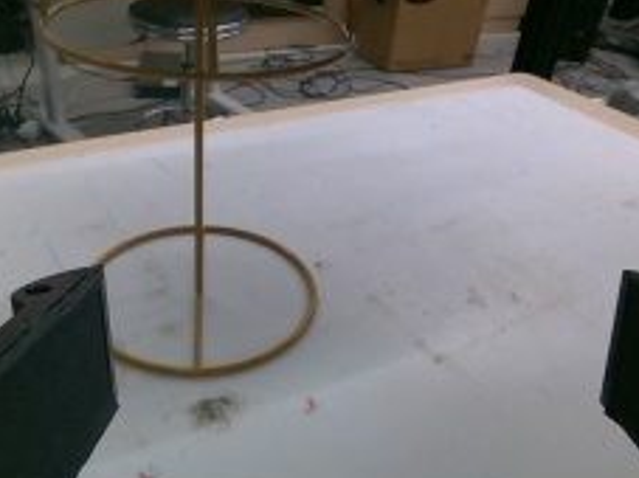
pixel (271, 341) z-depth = 14.9 inches
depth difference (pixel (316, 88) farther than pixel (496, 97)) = 70.8 inches
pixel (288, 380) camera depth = 13.9 inches
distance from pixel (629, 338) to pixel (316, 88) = 102.8 inches
